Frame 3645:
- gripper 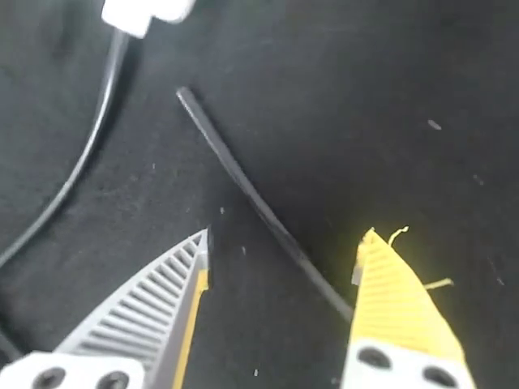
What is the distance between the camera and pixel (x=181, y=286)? 9.9 cm
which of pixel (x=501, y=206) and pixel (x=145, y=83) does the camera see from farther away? pixel (x=501, y=206)
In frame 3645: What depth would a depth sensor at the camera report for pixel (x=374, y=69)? 11.9 cm
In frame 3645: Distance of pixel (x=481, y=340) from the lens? 15.6 cm
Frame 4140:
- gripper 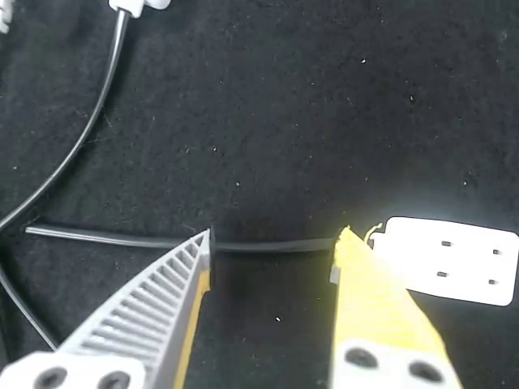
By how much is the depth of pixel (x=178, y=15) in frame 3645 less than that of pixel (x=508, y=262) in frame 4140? 4.3 cm
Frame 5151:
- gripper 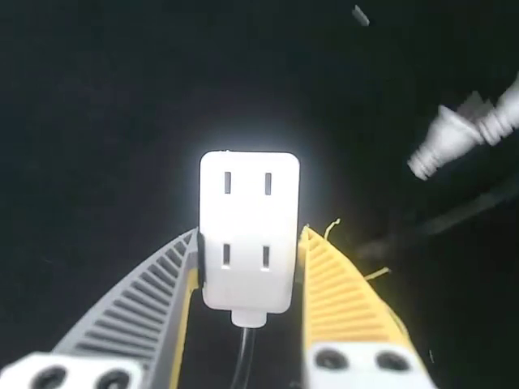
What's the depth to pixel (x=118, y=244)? 23.5 cm
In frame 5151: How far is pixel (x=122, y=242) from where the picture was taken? 23.4 cm
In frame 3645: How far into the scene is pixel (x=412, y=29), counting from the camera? 11.6 cm
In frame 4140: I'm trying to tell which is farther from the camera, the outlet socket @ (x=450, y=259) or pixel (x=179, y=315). the outlet socket @ (x=450, y=259)
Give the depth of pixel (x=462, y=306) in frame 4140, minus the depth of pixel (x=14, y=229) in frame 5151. -7.0 cm
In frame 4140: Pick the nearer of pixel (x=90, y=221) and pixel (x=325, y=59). pixel (x=90, y=221)
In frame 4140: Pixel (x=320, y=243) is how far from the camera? 15.6 cm
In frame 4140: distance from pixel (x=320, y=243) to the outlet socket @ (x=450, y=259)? 4.9 cm
